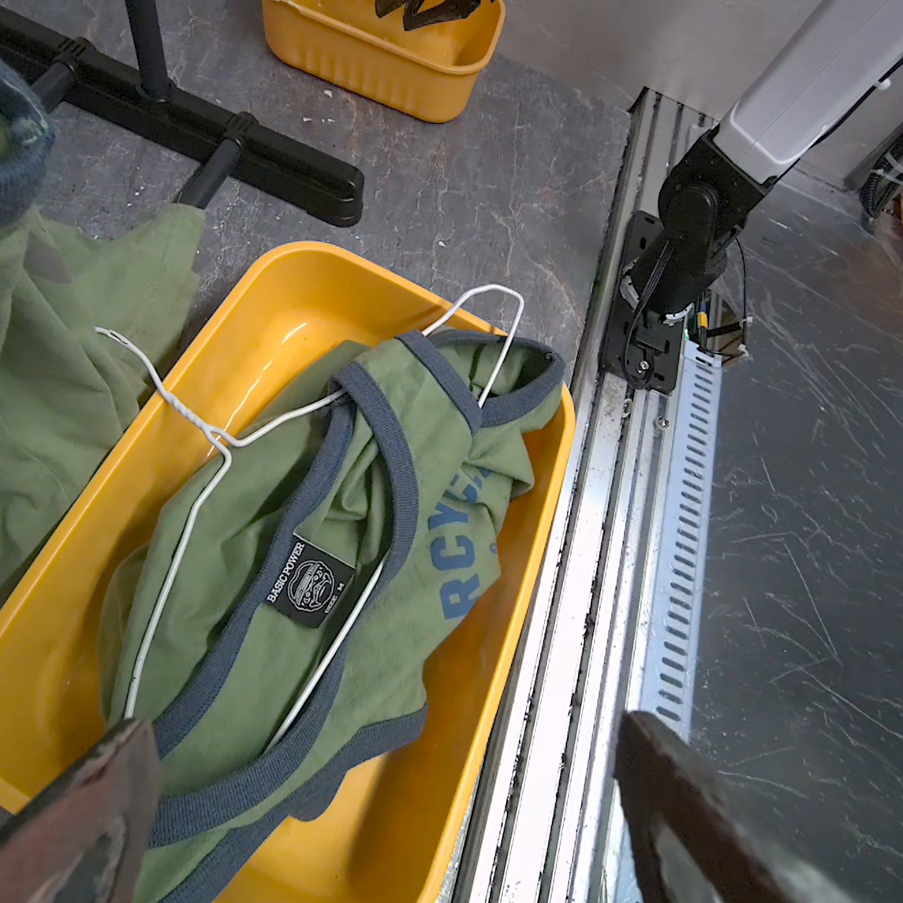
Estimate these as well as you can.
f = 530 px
In the end effector frame, what up/down move lines me up with the yellow tray at (341, 878)? -> 243 mm down
How far is the yellow tray at (341, 878) displaced sideways from the gripper fingers? -> 24 mm left
